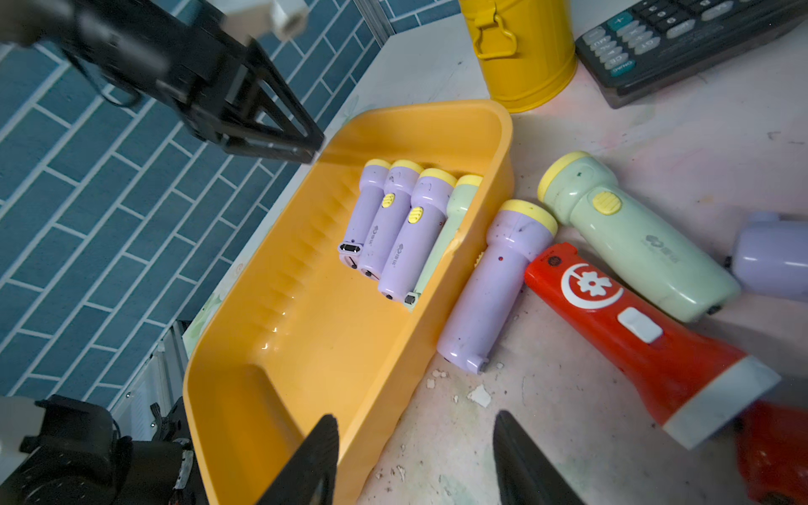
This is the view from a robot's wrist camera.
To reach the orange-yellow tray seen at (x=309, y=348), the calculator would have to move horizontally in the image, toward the left.
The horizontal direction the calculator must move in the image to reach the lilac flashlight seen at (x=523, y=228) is left.
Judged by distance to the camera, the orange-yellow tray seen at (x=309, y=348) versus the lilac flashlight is farther.
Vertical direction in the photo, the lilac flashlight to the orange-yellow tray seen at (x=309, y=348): down.
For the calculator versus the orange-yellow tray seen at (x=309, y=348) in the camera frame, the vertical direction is up.
